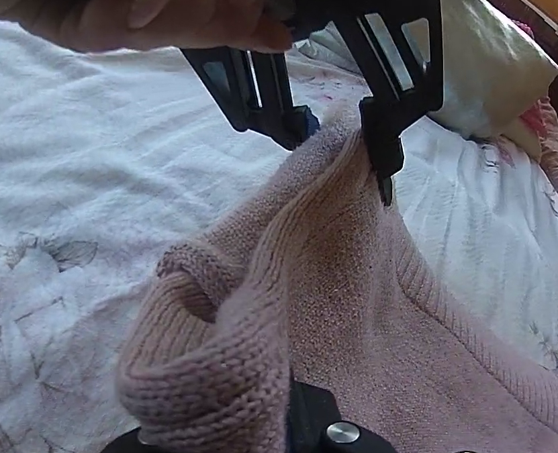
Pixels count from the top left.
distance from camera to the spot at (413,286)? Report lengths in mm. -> The depth of the spot at (413,286) is 295 millimetres.
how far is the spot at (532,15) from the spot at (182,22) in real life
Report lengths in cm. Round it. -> The real-world distance between the spot at (182,22) and the spot at (532,15) is approximately 181 centimetres.
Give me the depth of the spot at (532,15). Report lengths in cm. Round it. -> The distance from the camera to the spot at (532,15) is 129 centimetres.
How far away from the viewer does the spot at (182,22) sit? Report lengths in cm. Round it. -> The spot at (182,22) appears at a camera distance of 9 centimetres.
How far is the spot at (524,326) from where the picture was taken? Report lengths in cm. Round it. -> The spot at (524,326) has a depth from the camera of 36 centimetres.
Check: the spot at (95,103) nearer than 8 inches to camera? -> Nope.
